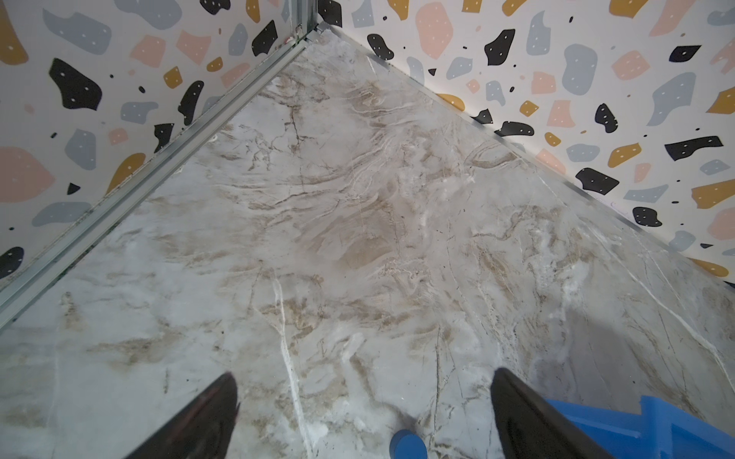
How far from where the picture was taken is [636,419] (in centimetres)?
18.2

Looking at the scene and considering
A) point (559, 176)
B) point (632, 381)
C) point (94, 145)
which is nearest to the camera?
point (94, 145)

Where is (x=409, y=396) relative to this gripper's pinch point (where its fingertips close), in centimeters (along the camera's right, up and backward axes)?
(4.6, -9.0, -15.5)

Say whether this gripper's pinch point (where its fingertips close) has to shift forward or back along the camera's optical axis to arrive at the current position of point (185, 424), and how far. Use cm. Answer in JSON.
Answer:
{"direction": "back", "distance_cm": 2.4}

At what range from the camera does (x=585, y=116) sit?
13.94 inches

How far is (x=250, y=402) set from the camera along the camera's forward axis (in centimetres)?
22.1

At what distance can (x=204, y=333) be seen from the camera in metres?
0.231

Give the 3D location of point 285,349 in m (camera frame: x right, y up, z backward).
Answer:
(-0.072, -0.095, -0.240)

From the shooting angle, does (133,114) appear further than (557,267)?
No

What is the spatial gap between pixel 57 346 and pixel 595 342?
0.541 meters

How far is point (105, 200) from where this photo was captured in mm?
294

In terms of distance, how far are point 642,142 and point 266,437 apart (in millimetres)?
549

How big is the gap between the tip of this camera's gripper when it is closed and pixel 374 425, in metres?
0.177

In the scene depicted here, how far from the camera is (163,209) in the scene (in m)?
0.259

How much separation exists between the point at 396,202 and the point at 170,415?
0.285m

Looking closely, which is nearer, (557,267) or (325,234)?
(325,234)

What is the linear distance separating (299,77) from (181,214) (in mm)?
228

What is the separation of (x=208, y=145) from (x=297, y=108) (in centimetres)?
11.7

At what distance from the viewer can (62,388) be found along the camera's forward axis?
199mm

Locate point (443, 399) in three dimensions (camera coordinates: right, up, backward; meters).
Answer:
(0.079, -0.146, -0.255)

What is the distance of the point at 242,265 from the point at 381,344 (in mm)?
157

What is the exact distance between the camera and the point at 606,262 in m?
0.360

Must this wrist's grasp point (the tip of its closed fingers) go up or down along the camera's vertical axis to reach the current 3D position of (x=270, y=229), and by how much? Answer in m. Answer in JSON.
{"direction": "up", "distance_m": 0.062}

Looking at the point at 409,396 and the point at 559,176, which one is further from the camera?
the point at 559,176

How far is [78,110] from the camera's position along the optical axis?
0.236 metres

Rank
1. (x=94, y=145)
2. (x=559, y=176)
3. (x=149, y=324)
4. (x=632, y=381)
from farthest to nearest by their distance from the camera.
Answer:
1. (x=559, y=176)
2. (x=632, y=381)
3. (x=94, y=145)
4. (x=149, y=324)

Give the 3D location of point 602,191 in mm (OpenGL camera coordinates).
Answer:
(388, 75, -416)
